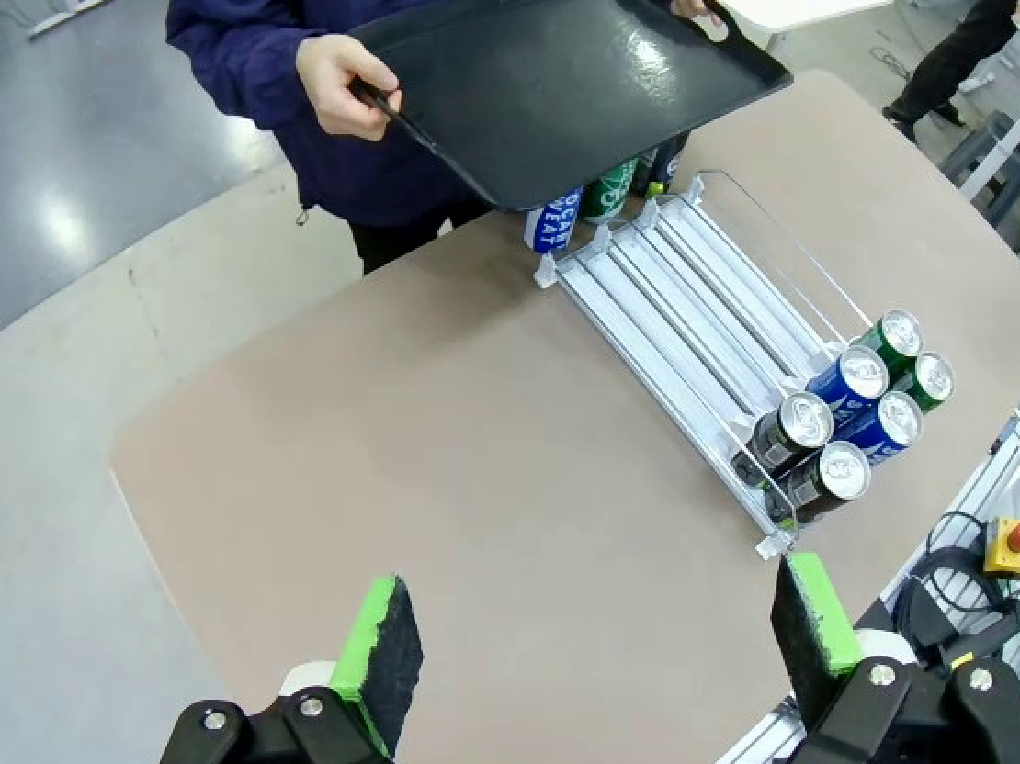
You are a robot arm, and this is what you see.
(1) Judging by the image, how wide do you think the can at <798, 425> is?
Solution: Just about 4.8 cm.
(2) Which is the more distant of the can at <798, 425> and the rack at <688, 285>?
Solution: The rack, it's more distant.
(3) Checking: how far is the rack at <688, 285> from the can at <798, 425>?
Solution: roughly 24.3 cm
